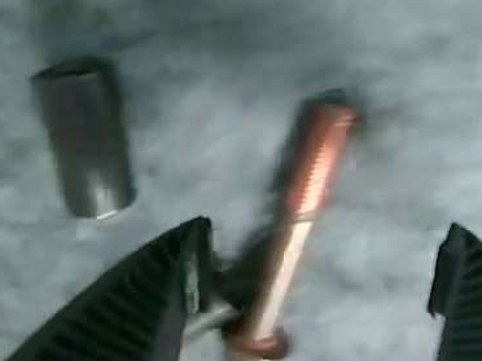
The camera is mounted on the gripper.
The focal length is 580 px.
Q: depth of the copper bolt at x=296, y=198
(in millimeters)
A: I'd estimate 138 mm.
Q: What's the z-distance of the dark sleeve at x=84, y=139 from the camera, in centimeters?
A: Depth: 13.0 cm.
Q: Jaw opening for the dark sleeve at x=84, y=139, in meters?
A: 0.017 m
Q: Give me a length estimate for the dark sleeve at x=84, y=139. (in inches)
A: About 1.5 in, I think.
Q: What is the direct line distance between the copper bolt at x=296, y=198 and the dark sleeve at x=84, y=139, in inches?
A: That's roughly 2.0 in.
